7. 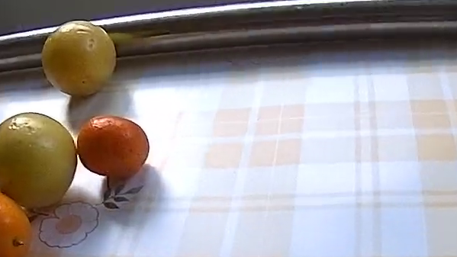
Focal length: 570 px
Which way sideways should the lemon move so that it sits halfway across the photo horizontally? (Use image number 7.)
right

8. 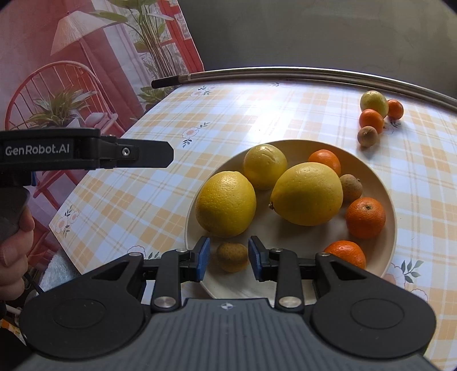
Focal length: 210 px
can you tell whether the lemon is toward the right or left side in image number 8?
right

